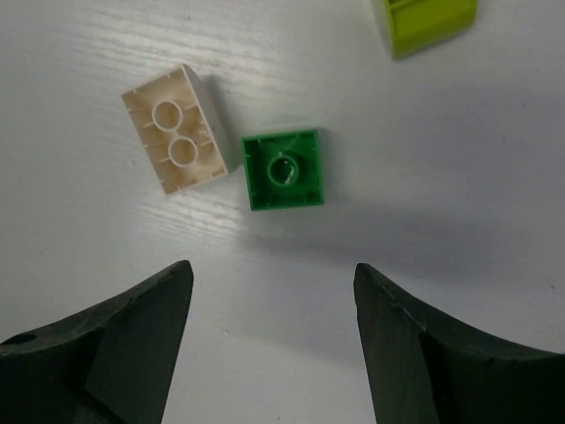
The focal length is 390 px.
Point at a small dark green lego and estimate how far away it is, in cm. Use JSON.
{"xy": [282, 165], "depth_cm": 16.4}
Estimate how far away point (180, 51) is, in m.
0.168
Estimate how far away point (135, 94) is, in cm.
15.5
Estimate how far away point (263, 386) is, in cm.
21.8
